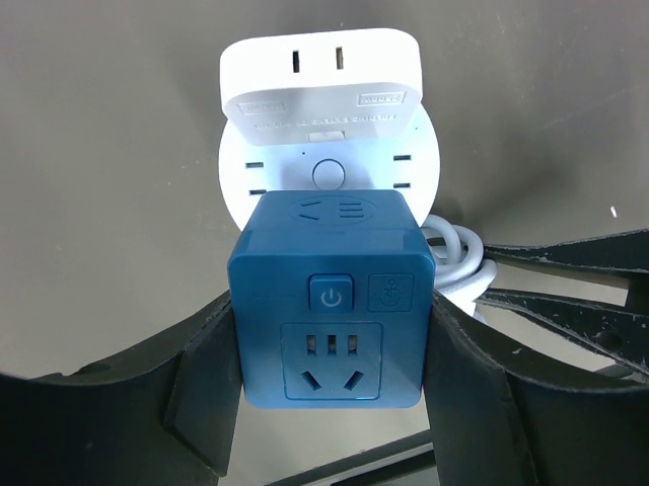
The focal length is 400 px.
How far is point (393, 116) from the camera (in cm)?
14.5
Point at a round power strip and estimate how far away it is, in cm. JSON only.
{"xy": [402, 162], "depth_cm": 17.5}
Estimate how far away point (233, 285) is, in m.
0.11
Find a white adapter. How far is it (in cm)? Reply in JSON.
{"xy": [346, 85], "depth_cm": 11.7}
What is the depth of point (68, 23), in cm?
17.8
